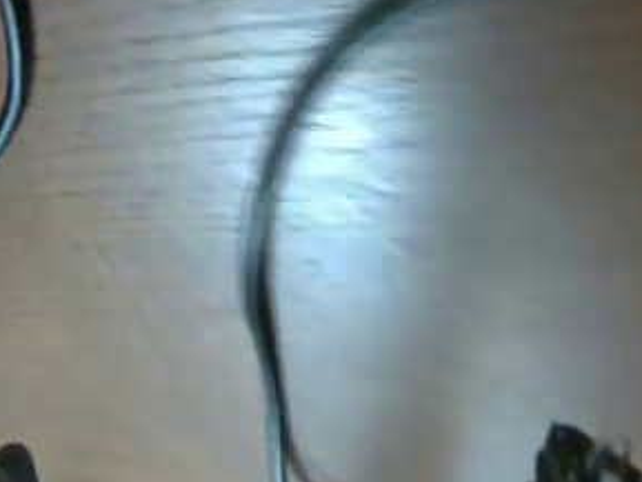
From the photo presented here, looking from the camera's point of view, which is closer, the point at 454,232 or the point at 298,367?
the point at 454,232

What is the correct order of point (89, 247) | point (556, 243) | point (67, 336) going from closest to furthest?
point (556, 243) → point (89, 247) → point (67, 336)

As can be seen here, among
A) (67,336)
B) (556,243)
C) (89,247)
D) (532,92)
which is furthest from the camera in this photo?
(67,336)

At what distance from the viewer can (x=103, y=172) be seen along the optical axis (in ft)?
0.52

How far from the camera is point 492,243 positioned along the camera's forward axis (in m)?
0.15

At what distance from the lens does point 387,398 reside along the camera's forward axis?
19.5 centimetres

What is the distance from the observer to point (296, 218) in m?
0.16

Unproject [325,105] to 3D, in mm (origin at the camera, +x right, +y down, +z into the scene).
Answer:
(1, -25, 136)

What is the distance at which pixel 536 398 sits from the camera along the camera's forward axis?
0.18 m

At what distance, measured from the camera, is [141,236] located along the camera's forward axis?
0.17m

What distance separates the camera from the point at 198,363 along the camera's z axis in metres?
0.20

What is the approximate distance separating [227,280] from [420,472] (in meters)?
0.09

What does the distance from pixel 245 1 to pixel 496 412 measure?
0.403 ft

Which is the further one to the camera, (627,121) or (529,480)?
(529,480)

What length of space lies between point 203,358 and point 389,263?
0.07 metres

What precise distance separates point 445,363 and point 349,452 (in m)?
0.05

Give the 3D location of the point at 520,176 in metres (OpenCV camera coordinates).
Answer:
(0.038, -0.012, 0.140)

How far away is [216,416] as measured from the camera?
21.6 cm

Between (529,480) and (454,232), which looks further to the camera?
(529,480)

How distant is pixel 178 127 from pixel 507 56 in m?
0.07

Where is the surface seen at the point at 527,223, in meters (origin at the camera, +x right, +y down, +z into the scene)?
(0.041, -0.004, 0.147)

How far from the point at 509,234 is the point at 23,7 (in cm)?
10.5

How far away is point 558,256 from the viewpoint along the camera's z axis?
152mm
